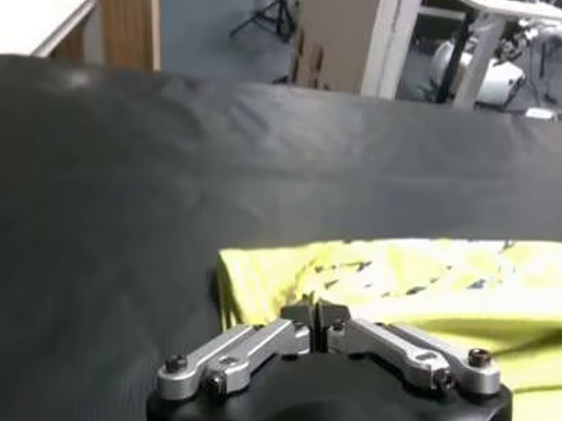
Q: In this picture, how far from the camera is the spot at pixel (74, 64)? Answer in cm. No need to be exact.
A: 54cm.
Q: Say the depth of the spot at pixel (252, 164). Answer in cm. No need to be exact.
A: 43cm.
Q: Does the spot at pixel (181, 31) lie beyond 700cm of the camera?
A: No.
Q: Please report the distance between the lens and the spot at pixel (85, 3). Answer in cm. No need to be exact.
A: 86cm.
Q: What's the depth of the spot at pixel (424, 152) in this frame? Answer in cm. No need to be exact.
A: 50cm.
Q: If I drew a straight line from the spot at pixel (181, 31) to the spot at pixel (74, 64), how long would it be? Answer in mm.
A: 2770mm.
